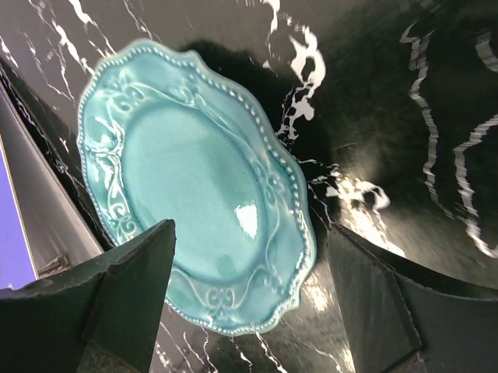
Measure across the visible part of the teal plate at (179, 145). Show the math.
Actual size ≈ 18.6 cm
Edge pixels: (112, 57), (279, 319)
Apparent size = √((279 - 112)² + (319 - 57)²) = 311 px
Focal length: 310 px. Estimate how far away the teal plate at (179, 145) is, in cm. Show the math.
Distance = focal length · actual size / apparent size = 310 · 18.6 / 311 = 18.5 cm
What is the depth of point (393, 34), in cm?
12.2
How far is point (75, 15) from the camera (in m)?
0.22
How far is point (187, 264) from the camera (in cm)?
24.4
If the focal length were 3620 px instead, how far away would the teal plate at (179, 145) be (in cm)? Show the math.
Distance = focal length · actual size / apparent size = 3620 · 18.6 / 311 = 216.5 cm
